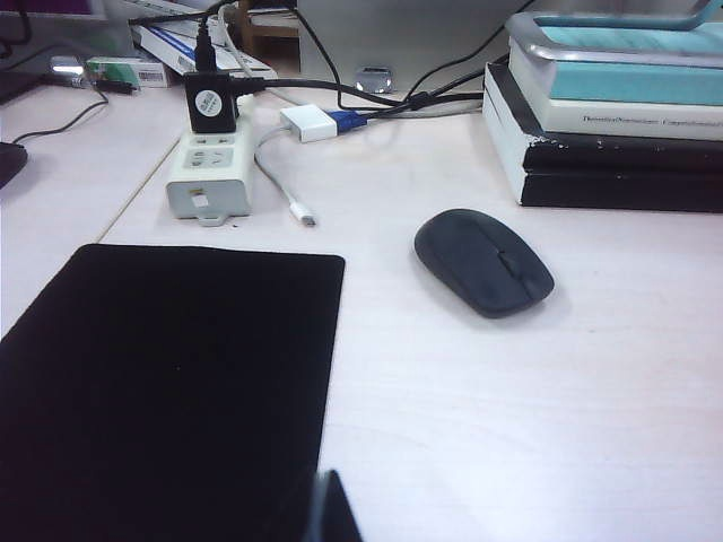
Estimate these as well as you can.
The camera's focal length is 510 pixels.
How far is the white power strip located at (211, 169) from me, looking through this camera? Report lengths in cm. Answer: 37.7 cm
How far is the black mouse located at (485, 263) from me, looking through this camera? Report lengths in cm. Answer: 31.1 cm
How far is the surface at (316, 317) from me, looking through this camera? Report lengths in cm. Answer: 30.1 cm
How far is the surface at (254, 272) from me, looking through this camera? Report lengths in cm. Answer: 33.3 cm
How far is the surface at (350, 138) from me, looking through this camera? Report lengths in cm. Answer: 51.4 cm
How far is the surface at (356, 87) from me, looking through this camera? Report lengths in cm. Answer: 62.8 cm
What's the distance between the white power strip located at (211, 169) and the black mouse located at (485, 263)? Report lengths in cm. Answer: 21.0 cm
